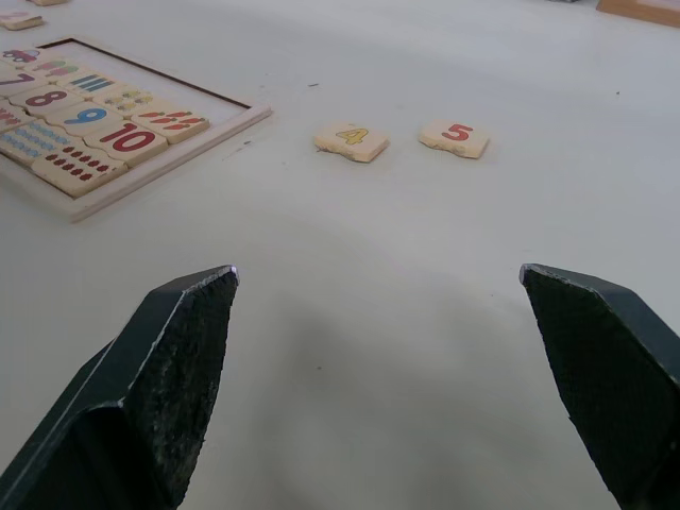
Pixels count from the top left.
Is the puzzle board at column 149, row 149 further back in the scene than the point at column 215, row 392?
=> Yes
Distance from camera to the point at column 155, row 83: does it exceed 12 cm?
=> Yes
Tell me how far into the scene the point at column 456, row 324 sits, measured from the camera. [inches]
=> 5.6 in
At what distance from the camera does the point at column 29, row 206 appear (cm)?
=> 18.2 cm
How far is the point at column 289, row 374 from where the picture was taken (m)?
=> 0.126 m
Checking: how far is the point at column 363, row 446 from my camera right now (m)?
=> 0.112 m
